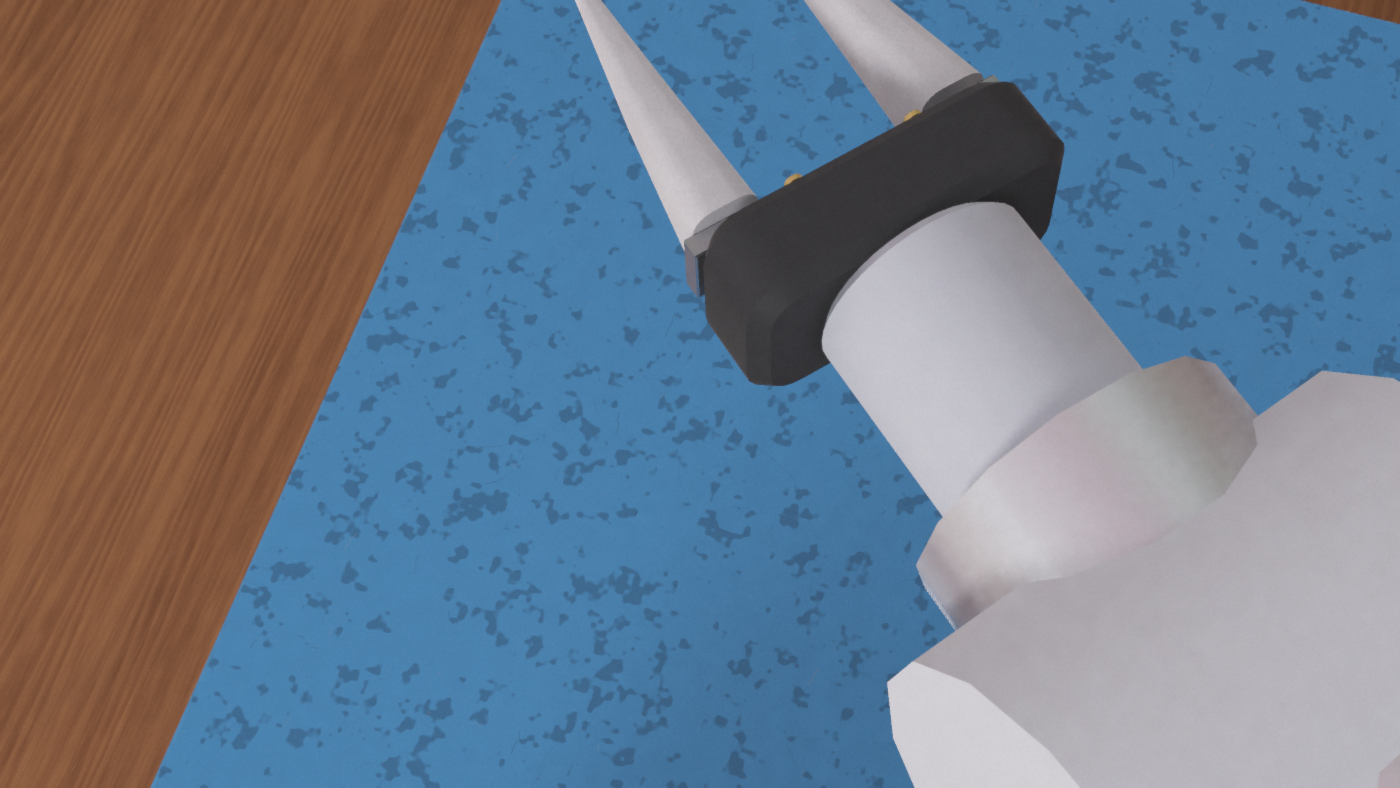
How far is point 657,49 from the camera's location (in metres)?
0.97

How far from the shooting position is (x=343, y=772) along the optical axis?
0.82 metres

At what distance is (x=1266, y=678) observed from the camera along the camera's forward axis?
0.45 meters

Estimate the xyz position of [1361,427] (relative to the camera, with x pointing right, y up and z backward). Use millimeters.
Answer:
(140, -7, -485)

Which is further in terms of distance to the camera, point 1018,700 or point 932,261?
point 932,261

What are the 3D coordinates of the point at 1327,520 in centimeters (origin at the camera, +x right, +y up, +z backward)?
(12.8, -2.6, -46.7)

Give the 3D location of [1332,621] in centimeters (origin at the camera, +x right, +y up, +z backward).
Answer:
(12.5, -4.5, -45.5)

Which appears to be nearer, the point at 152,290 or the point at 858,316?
the point at 858,316

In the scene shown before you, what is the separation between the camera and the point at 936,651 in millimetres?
480

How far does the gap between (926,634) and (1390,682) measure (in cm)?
40.0

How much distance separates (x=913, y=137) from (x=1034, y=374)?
0.07m

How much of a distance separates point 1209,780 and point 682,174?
200 millimetres

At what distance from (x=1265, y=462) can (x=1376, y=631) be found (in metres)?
0.05

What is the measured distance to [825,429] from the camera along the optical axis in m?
0.89

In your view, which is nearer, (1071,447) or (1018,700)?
(1018,700)

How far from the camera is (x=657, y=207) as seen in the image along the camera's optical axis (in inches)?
36.84

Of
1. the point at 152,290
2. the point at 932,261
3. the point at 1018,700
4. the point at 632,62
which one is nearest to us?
the point at 1018,700

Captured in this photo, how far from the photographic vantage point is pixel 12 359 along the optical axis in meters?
1.72

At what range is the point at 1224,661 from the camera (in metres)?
0.45

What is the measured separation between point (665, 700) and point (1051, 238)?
25.2 cm

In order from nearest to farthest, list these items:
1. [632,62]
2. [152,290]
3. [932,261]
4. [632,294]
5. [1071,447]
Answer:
[1071,447] → [932,261] → [632,62] → [632,294] → [152,290]

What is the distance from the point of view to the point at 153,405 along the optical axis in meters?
1.70

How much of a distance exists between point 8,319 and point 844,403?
40.28 inches
